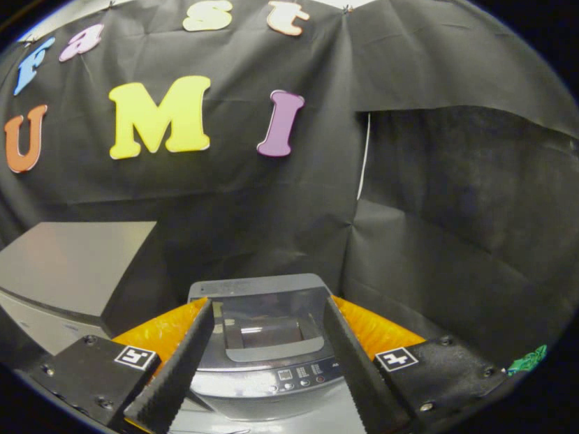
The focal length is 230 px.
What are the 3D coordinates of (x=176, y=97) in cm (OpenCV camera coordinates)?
(-35.6, -44.4, 55.6)

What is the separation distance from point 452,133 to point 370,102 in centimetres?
33.6

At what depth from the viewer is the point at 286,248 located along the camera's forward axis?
38.65 inches

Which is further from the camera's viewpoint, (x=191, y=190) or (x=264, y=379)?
(x=191, y=190)

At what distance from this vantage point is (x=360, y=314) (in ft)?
0.40

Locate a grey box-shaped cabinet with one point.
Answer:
[66, 267]

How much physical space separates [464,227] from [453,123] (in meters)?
0.36

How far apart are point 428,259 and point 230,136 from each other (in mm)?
817

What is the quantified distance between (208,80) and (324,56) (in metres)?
0.47

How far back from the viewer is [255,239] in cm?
91.5

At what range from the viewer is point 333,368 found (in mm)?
336

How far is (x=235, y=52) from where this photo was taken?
554 millimetres

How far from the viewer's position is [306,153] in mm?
838

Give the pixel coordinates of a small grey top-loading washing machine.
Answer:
(268,351)

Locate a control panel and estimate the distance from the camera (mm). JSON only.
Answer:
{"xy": [303, 373], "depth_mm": 319}

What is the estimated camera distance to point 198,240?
819mm

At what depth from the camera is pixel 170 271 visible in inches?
32.67

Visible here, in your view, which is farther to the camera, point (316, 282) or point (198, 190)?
point (198, 190)

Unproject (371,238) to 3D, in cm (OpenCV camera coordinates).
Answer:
(32.6, 9.7, 85.2)

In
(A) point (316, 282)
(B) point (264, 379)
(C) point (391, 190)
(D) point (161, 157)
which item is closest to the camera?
(B) point (264, 379)
